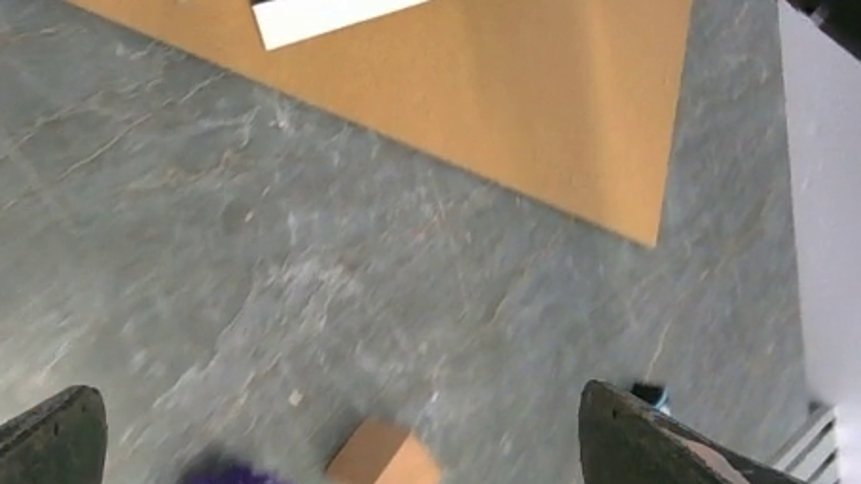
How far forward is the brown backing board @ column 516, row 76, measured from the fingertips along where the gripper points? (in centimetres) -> 25.3 cm.
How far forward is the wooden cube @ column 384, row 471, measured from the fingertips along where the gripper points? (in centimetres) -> 7.3 cm.
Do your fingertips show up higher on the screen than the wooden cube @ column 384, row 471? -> Yes.
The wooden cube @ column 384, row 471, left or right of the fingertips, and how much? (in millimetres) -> Right: 16 mm.
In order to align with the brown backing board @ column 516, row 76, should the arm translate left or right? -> Right.
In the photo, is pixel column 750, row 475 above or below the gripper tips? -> Below.
